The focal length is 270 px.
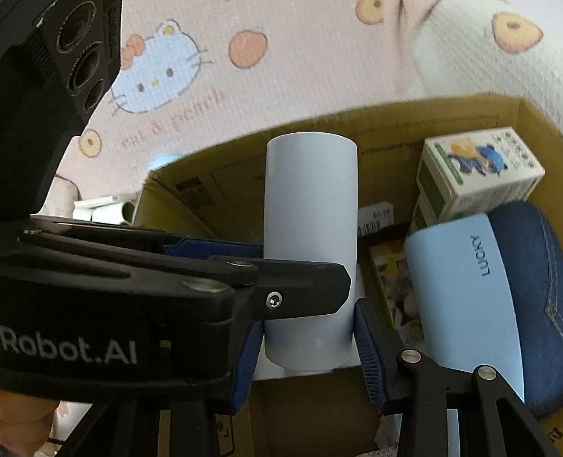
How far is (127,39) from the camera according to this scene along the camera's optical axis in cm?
30.9

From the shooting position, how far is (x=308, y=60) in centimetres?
33.7

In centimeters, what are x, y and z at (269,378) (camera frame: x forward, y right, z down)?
(23.1, -1.5, 14.7)

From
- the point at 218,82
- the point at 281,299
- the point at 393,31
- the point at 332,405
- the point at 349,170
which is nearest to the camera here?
the point at 281,299

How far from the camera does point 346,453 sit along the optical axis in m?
0.179

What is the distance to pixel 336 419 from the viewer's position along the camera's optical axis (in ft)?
0.663

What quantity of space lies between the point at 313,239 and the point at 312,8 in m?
0.372

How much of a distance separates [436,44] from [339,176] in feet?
0.997

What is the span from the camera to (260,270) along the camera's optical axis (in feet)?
0.256

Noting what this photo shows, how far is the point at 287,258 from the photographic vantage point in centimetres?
9.9

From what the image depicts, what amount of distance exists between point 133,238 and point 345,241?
0.305ft

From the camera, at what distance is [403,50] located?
27.7 cm

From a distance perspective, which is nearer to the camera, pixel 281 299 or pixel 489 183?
pixel 281 299

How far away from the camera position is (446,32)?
0.204m

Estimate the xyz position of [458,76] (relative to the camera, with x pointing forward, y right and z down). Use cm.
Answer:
(21.9, 20.0, -18.0)

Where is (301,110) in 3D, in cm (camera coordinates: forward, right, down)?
(38.0, 2.8, -18.2)

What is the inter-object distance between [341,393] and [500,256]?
0.187m

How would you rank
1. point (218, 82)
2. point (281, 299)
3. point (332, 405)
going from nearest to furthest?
point (281, 299), point (332, 405), point (218, 82)

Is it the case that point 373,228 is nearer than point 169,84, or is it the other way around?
point 373,228

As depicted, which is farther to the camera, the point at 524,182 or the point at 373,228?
the point at 373,228

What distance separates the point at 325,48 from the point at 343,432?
47.6cm

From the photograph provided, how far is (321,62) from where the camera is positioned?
332mm
